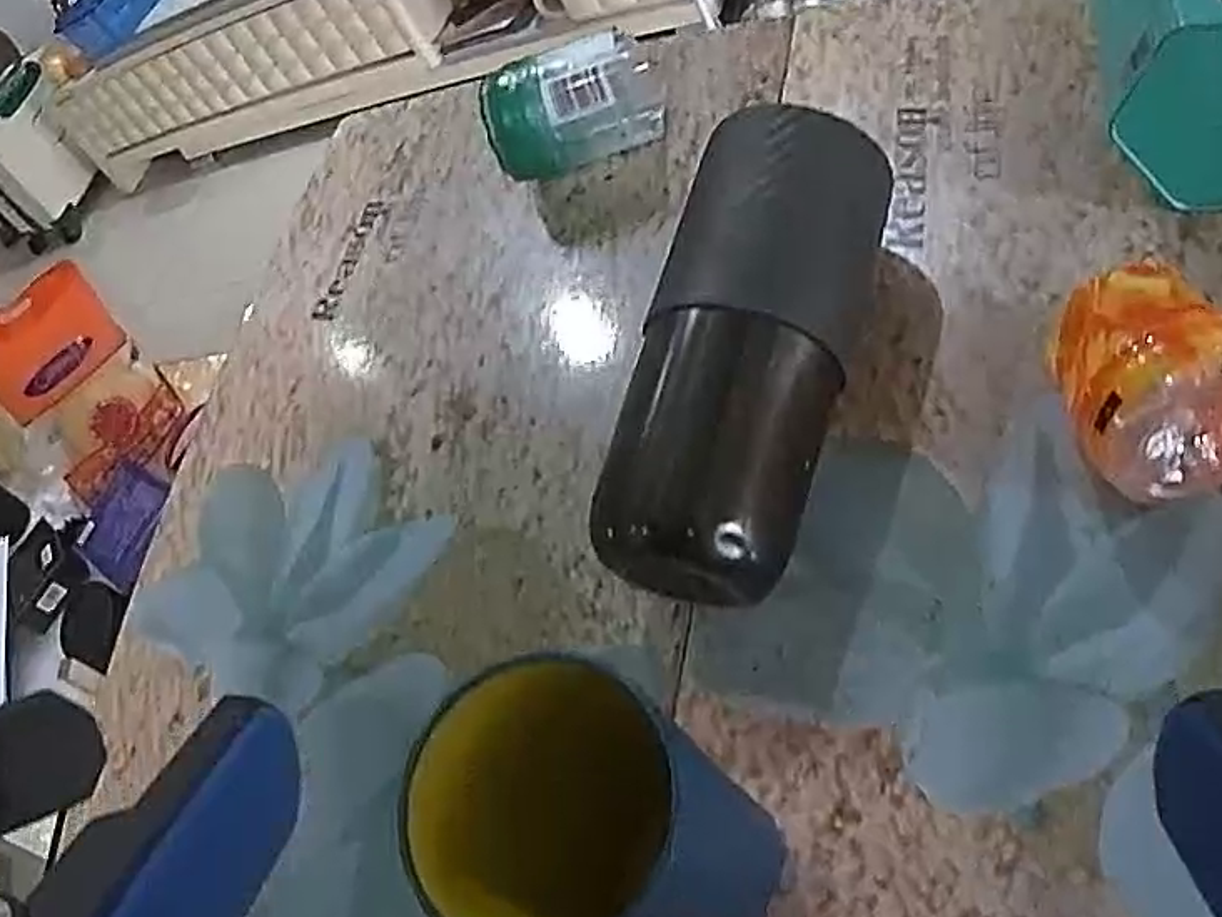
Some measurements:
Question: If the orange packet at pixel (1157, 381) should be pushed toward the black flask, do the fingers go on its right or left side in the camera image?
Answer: right

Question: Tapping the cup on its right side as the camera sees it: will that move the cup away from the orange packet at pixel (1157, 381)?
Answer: yes

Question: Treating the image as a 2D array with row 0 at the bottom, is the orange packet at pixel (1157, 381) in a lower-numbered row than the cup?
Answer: no

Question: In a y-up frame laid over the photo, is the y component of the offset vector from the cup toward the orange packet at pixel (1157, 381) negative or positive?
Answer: positive

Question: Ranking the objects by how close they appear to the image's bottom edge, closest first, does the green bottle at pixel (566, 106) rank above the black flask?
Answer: no

